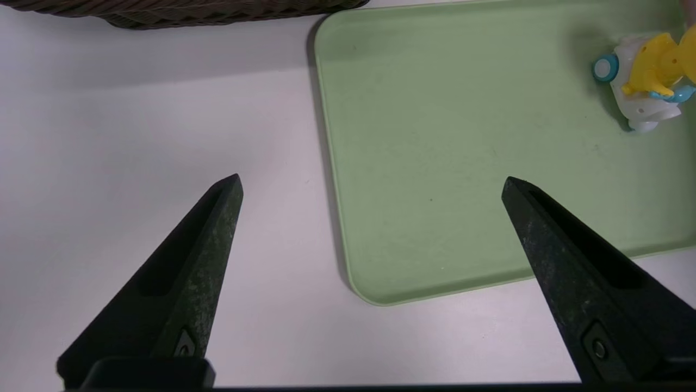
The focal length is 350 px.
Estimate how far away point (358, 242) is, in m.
0.322
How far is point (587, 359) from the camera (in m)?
0.083
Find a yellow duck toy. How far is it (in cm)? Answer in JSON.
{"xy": [665, 59], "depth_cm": 30.0}
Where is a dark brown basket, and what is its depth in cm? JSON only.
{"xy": [150, 17], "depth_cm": 28.5}
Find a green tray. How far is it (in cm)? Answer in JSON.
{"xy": [467, 104], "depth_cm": 34.2}
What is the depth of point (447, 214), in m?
0.333
